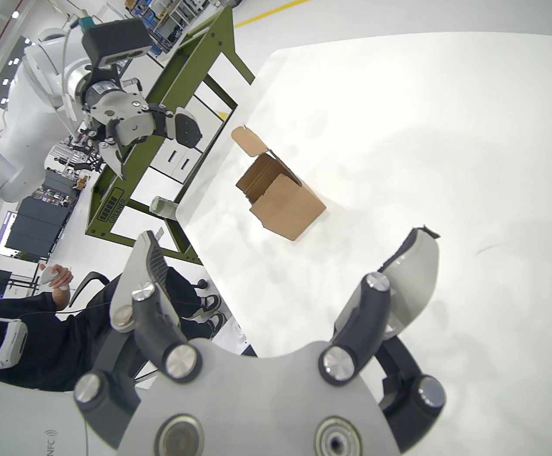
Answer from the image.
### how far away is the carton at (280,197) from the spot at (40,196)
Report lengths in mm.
Looks like 5905 mm.

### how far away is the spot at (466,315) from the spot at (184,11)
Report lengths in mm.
Looks like 6768 mm.

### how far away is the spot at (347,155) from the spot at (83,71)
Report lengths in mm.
Looks like 405 mm.

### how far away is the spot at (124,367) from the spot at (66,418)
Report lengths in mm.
Looks like 303 mm.

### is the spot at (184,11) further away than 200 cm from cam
Yes.

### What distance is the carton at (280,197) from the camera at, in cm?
Close to 28.6 cm.

